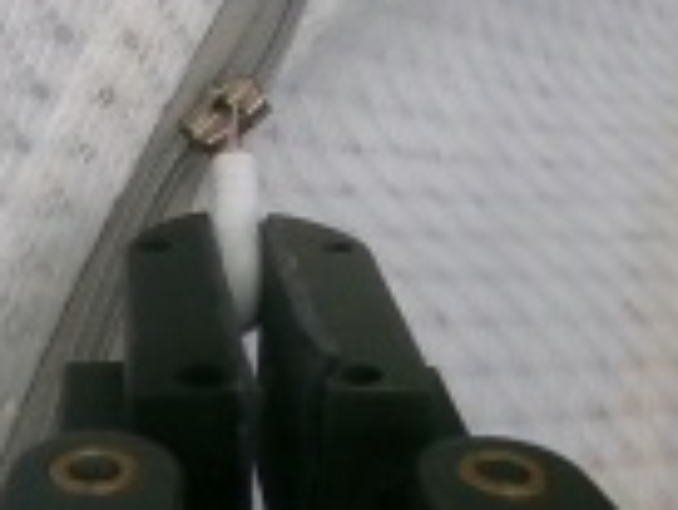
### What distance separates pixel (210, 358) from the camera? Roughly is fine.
approx. 9 cm

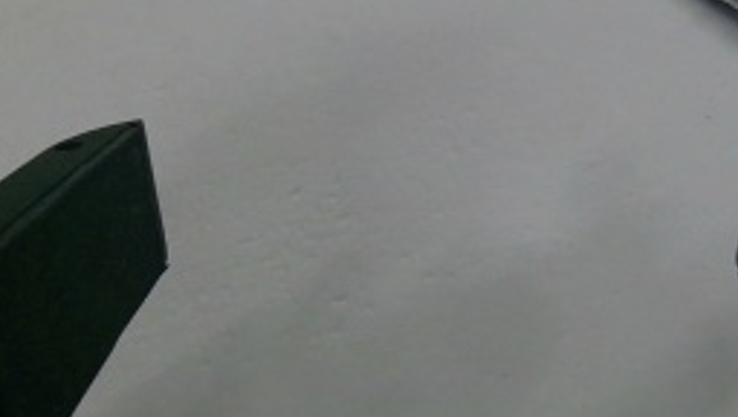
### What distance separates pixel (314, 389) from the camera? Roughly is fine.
approx. 12 cm

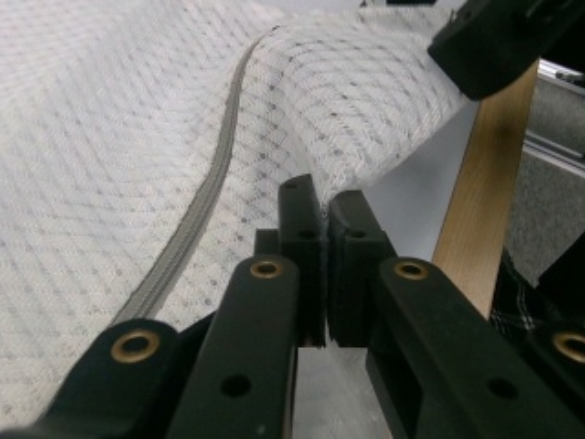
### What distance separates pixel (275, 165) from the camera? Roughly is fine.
approx. 14 cm

